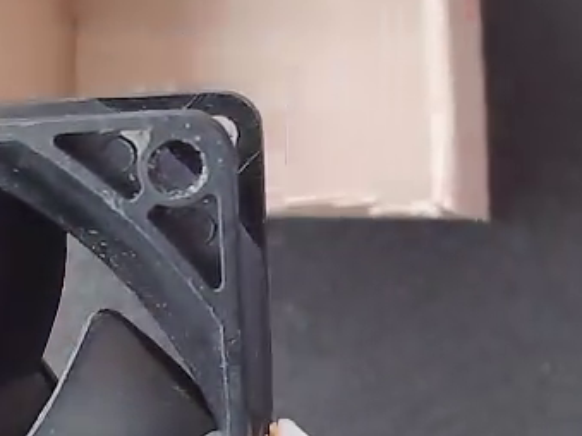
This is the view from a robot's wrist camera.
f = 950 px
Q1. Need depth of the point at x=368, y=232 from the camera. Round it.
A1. approximately 0.34 metres

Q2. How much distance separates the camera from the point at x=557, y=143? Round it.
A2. approximately 0.32 metres

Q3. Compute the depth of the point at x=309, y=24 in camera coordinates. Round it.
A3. approximately 0.35 metres

